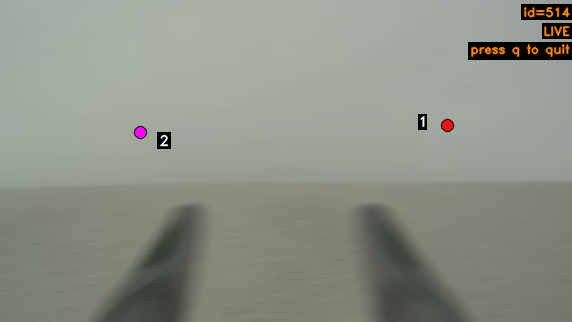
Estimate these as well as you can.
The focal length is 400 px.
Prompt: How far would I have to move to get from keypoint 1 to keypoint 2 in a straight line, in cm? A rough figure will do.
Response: ~50cm

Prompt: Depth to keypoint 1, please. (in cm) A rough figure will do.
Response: I'd say 60cm.

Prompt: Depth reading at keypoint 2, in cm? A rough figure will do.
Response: Maybe 68cm.

